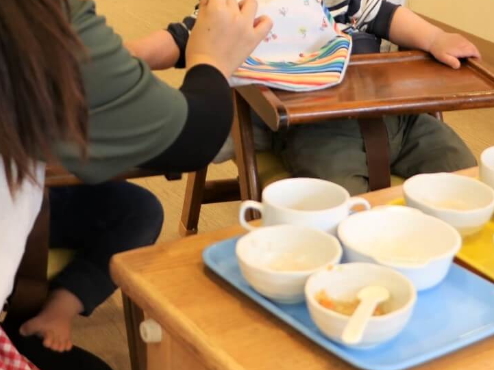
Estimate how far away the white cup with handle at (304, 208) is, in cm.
148.5
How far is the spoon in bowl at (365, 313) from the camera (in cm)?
122.9
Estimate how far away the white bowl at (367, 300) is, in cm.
127.9
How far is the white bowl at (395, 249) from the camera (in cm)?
142.3
